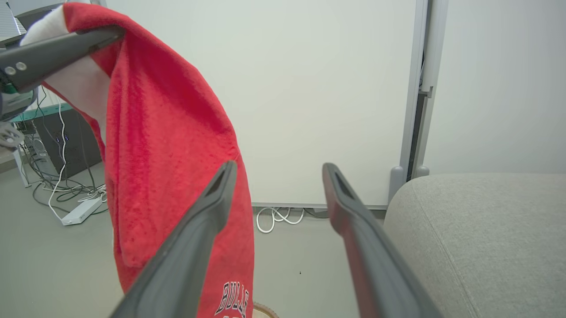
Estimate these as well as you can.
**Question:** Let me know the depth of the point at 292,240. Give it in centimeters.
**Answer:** 80.1

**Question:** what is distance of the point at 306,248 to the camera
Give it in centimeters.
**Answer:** 75.9

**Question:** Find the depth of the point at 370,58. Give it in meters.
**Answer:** 0.625

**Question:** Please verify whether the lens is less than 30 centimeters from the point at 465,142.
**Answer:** nope

